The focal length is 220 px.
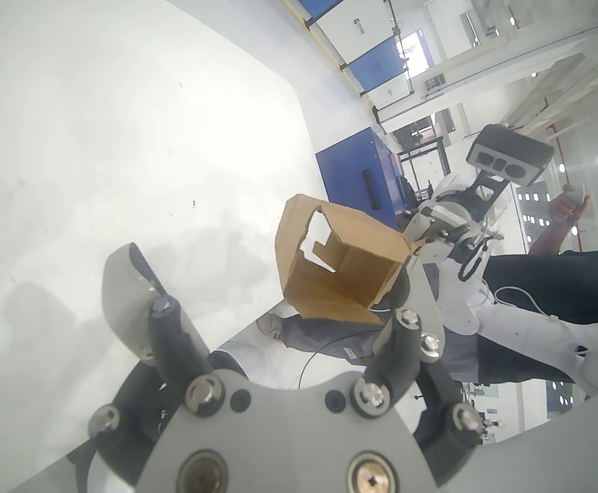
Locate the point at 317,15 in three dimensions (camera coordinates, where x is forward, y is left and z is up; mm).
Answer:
(2969, -387, 3282)

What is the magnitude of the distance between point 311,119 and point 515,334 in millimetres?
2746

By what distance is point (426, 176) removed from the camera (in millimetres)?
4283

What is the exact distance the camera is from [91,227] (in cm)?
22.8

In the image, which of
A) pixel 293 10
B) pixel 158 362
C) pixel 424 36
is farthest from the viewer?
pixel 424 36

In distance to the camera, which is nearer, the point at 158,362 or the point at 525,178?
the point at 158,362

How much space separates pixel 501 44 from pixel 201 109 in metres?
6.851

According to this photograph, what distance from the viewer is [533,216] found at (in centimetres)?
398.7

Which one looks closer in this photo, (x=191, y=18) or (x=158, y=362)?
(x=158, y=362)

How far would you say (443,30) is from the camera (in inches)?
185.70

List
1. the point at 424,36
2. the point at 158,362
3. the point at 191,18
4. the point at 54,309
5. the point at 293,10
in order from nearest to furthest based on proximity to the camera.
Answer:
the point at 158,362, the point at 54,309, the point at 191,18, the point at 293,10, the point at 424,36

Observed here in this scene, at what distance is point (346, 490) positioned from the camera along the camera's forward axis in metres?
0.045

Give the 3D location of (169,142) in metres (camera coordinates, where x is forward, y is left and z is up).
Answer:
(0.325, 0.180, 0.154)

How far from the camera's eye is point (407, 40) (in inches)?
192.69

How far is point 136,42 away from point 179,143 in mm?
162

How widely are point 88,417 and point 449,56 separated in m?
7.639

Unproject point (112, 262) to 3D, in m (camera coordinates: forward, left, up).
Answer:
(0.086, 0.070, -0.006)

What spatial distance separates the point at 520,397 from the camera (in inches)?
136.55

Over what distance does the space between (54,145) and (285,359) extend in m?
1.427

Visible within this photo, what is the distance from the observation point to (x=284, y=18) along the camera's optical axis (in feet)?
8.593

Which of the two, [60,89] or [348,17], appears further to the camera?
[348,17]

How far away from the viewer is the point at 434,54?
4.932 meters

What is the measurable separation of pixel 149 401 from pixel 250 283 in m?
0.325
